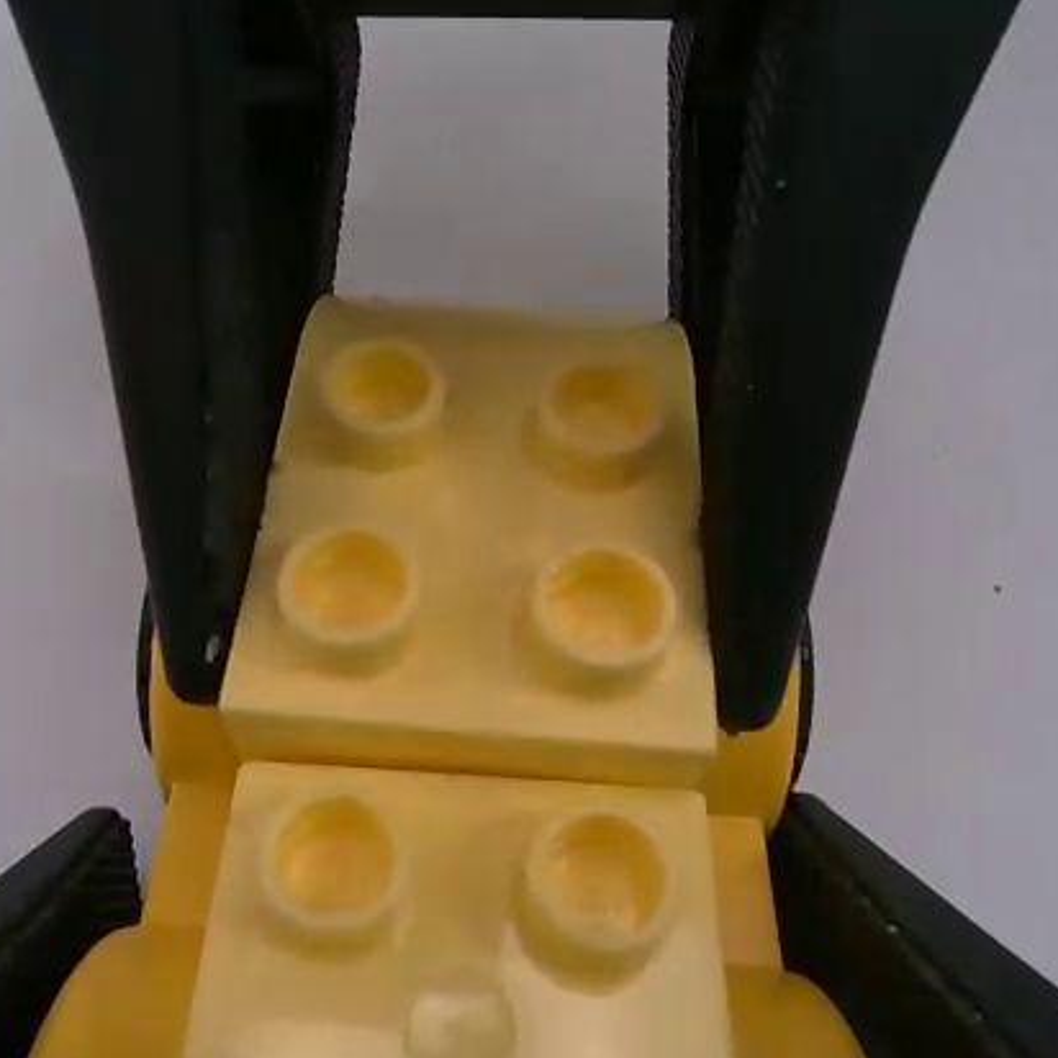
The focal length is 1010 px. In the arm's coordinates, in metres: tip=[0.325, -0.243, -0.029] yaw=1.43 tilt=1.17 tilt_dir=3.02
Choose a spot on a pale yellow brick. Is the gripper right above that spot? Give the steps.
Pale yellow brick: at (460, 971)
Spot straight below the gripper: (445, 858)
Error right in the image ≈ 0.003 m
Error up in the image ≈ -0.019 m
Image right, in the arm's axes = (cos(yaw), sin(yaw)) = (cos(1.43), sin(1.43)) = (0.140, 0.990)
Image up, in the arm's axes = (-sin(yaw), cos(yaw)) = (-0.990, 0.140)
Move = error right × image right + error up × image up = 0.003 × (0.140, 0.990) + (-0.019) × (-0.990, 0.140) = (0.019, 0.000) m
Goal = tip + move = (0.325, -0.243) + (0.019, 0.000) = (0.344, -0.243) m
Distance to move = √(0.019² + 0.000²) = 0.019 m
Lined up (within 0.02 m)? 0.019 < 0.02, so yes
